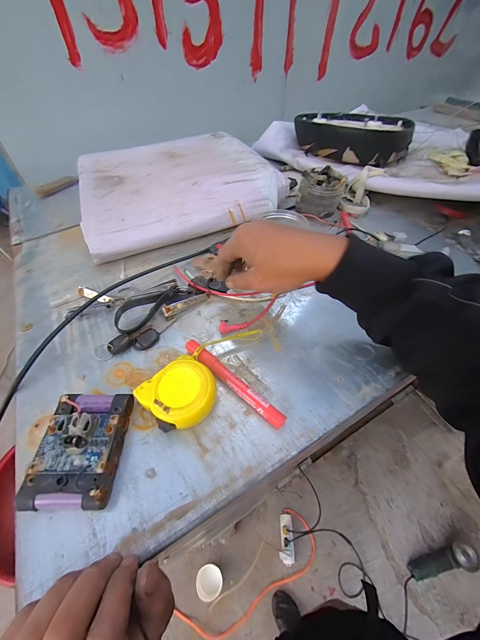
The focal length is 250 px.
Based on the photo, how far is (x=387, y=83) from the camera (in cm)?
105.4

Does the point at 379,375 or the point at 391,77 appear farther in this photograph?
the point at 391,77

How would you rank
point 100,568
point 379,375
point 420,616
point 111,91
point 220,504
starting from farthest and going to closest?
1. point 420,616
2. point 111,91
3. point 379,375
4. point 220,504
5. point 100,568

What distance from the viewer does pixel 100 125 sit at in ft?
2.26

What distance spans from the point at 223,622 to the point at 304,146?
1.66 m

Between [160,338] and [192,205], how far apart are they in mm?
241

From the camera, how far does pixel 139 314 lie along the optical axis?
35.8 centimetres

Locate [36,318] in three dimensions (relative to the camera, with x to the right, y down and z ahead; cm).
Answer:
(-28.5, -0.2, 35.1)

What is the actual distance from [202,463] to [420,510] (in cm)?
149.2

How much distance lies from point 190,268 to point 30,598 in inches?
14.48

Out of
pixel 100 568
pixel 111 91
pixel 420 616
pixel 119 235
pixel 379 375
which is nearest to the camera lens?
pixel 100 568

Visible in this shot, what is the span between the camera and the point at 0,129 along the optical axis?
597 mm

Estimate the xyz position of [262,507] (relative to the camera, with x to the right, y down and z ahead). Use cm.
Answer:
(10.4, 86.0, 114.9)

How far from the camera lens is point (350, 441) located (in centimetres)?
142.4

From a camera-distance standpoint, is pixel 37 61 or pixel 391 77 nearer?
pixel 37 61

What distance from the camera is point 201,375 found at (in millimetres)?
257

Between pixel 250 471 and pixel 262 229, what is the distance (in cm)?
23.6

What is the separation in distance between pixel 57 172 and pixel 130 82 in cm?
31.3

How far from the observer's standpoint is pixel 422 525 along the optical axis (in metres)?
1.14

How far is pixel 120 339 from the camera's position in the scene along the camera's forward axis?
1.048ft

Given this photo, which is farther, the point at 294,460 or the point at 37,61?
the point at 294,460

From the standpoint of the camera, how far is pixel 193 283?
0.37m

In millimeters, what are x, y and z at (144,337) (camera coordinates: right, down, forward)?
(-121, 22, 318)
